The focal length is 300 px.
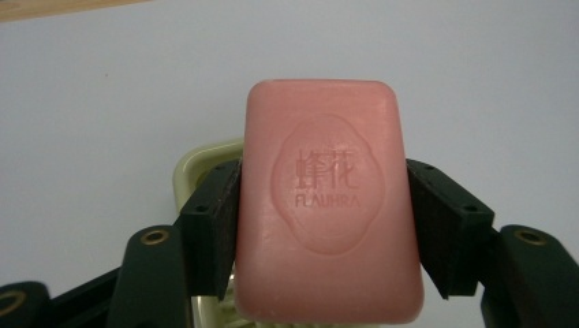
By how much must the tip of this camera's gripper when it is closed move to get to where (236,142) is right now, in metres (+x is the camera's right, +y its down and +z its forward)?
(-0.041, -0.019, 0.062)

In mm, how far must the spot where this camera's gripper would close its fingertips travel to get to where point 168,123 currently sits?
146

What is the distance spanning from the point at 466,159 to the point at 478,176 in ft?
0.051

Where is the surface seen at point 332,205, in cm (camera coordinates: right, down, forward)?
(1.2, 1.1, 7.9)

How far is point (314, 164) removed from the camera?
8.2cm

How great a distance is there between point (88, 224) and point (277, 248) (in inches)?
6.00

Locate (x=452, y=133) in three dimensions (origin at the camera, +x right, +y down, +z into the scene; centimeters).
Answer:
(12.9, -2.4, 23.1)

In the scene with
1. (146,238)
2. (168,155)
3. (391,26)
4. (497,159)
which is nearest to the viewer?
(146,238)

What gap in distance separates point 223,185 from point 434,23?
0.317 meters

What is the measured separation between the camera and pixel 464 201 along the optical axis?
2.79 inches

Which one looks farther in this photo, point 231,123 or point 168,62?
point 168,62

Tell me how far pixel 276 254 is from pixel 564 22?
431mm

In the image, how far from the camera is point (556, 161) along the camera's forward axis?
224mm

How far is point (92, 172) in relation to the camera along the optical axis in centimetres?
19.0

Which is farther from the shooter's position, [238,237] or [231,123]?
[231,123]

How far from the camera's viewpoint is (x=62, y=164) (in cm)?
19.1

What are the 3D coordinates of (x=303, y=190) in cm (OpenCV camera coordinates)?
(0.4, 0.7, 8.0)

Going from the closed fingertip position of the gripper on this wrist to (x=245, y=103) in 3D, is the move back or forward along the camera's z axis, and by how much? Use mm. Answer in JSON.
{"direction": "forward", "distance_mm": 117}

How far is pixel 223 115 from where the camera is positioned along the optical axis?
222 millimetres

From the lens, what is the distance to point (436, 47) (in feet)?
0.931

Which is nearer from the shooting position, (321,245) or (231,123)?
(321,245)

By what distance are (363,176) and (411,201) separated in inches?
0.68

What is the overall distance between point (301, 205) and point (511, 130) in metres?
0.240

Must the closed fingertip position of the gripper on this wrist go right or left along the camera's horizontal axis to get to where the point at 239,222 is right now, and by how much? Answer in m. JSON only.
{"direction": "left", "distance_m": 0.024}

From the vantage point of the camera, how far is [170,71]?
0.788 feet

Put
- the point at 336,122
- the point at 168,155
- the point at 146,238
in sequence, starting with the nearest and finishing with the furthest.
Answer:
the point at 146,238
the point at 336,122
the point at 168,155

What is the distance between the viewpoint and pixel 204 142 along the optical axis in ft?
0.684
